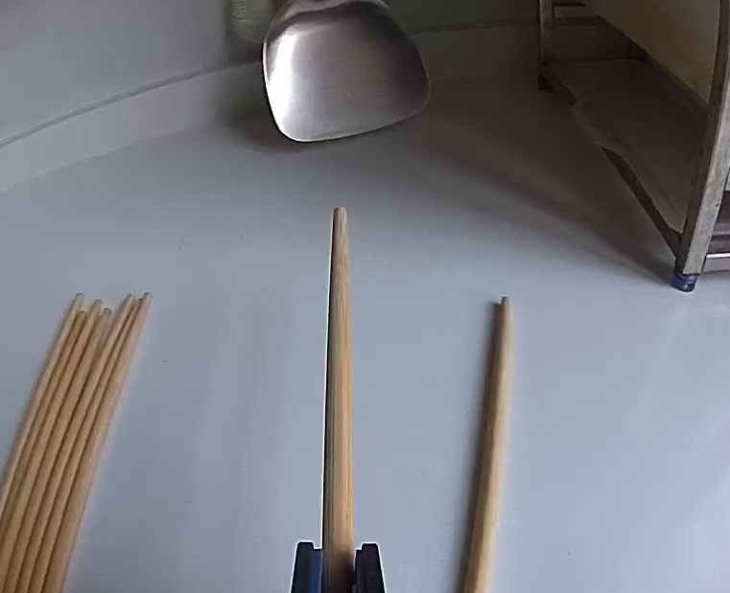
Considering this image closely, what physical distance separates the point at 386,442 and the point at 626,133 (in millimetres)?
219

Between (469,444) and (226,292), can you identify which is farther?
(226,292)

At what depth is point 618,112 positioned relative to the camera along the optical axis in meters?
0.31

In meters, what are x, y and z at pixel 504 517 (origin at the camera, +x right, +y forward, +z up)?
(0.047, 0.180, -0.071)

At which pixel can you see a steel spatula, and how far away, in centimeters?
(338,54), 32.5 centimeters

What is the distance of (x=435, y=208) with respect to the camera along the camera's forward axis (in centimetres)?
30.3

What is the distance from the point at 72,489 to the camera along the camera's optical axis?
0.678ft

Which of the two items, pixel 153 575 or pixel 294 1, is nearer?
pixel 153 575

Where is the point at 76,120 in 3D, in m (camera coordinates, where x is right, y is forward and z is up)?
(-0.217, 0.407, 0.148)

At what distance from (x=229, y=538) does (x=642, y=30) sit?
31.7cm

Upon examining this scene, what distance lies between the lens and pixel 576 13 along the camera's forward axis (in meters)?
0.35

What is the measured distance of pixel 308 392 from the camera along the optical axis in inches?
9.01

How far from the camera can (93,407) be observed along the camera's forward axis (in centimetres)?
23.5

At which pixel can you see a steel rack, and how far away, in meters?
(724, 90), 0.175 meters

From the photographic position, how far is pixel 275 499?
0.644ft

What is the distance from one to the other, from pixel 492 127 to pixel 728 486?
25.5 cm

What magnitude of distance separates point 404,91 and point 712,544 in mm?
287

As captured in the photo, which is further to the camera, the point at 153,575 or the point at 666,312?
the point at 666,312

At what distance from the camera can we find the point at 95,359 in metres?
0.26
